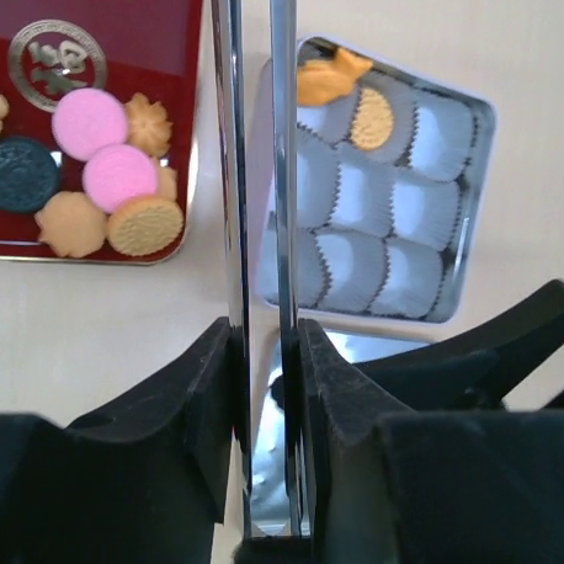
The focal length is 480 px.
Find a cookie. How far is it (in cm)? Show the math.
Position in the image: (94, 170)
Edges: (85, 190), (152, 161)
Size in pixels = √((152 - 85)² + (190 - 161)²) = 73 px
Actual size ≈ 4.4 cm
Distance = focal length · actual size / size in pixels = 480 · 4.4 / 73 = 28.9 cm
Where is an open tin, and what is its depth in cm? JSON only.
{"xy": [462, 238], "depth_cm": 39.7}
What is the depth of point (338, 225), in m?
0.369
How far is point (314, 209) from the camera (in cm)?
35.8
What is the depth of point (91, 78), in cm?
30.4
